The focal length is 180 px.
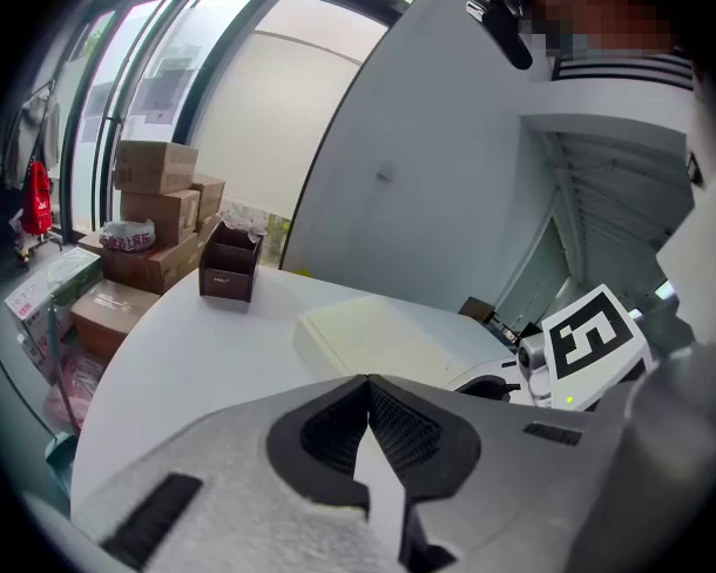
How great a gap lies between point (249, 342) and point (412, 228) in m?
1.102

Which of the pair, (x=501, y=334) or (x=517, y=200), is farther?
(x=501, y=334)

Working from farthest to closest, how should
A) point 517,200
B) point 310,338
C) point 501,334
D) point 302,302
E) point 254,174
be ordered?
point 501,334
point 517,200
point 254,174
point 302,302
point 310,338

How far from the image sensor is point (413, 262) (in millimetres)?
1226

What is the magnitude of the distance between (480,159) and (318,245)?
4.199ft

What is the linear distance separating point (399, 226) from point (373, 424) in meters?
1.110

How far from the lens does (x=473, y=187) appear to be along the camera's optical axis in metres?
1.036

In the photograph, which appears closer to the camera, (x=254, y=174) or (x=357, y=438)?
(x=357, y=438)

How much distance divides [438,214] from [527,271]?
2.032 metres

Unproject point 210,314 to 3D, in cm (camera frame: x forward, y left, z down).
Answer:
(25.2, 25.1, 4.6)

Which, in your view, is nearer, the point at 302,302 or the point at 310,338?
the point at 310,338

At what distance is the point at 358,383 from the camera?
3.67 inches

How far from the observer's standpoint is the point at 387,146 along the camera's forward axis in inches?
32.04

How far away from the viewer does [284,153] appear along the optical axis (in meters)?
0.956

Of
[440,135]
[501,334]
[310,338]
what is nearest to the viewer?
[310,338]

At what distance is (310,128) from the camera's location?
910 mm

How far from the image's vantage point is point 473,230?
1.218 m

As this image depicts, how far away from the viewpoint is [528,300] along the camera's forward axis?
7.737 ft

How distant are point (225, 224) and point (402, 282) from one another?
1.154m

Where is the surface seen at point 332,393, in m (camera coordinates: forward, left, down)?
(0.080, 0.013, 0.053)

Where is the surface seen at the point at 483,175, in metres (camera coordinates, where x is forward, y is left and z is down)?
(1.001, -0.904, -0.818)

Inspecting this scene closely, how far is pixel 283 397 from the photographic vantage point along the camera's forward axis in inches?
2.93

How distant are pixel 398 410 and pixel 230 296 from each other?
1.147 ft
